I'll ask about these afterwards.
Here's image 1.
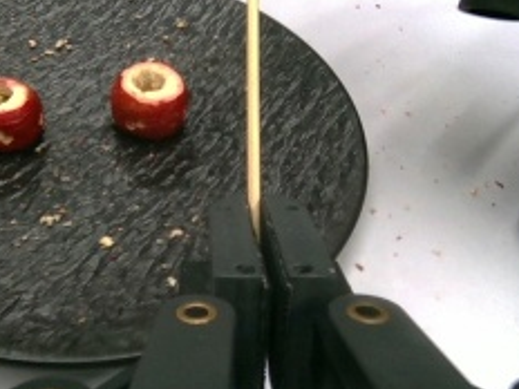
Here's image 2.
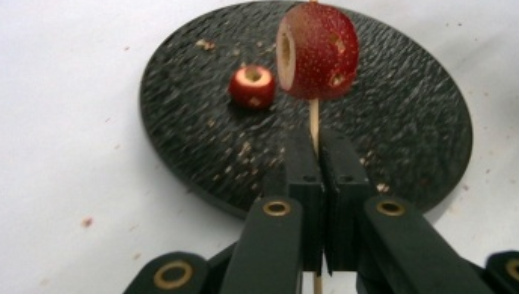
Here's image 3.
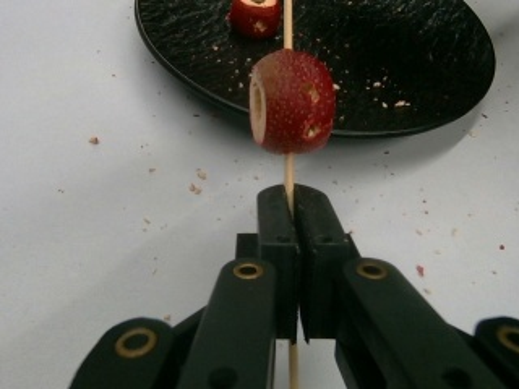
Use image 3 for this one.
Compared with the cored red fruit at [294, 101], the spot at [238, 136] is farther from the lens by 10 centimeters.
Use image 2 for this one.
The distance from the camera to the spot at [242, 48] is 25 centimeters.
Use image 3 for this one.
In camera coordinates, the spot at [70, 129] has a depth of 17 centimeters.
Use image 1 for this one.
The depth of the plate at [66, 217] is 16 centimeters.
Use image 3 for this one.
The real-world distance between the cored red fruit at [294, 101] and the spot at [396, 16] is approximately 20 centimeters.
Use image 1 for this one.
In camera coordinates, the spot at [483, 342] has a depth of 18 centimeters.
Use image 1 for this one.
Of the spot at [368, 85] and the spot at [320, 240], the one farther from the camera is the spot at [368, 85].
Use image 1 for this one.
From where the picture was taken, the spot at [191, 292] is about 8 centimeters away.
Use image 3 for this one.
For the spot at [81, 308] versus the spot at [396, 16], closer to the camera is the spot at [81, 308].
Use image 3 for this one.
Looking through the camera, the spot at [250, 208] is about 15 centimeters away.
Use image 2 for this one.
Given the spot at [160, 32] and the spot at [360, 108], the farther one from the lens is the spot at [160, 32].
